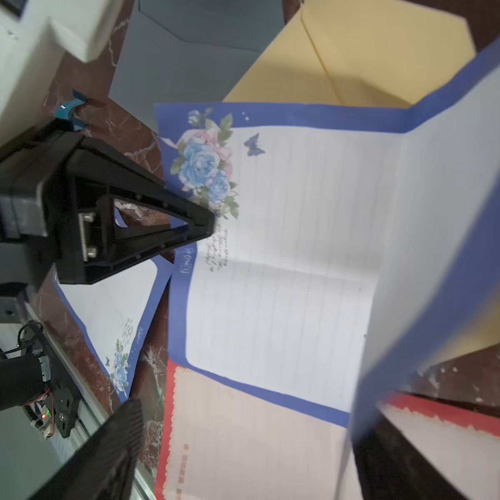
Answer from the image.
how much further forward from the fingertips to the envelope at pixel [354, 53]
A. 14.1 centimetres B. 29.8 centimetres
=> A.
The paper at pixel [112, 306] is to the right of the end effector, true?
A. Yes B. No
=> B.
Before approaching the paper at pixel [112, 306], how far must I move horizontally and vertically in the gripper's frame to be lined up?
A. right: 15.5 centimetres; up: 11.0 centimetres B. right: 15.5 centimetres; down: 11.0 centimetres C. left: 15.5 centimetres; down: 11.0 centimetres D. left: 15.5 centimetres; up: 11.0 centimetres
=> C.
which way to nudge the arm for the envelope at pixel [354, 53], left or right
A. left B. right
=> B.
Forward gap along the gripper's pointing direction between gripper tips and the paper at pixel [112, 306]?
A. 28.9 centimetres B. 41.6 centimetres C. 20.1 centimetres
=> C.
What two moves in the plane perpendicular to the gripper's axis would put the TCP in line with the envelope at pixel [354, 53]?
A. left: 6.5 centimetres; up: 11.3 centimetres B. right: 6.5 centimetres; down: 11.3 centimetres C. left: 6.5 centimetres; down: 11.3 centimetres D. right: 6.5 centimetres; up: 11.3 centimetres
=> D.
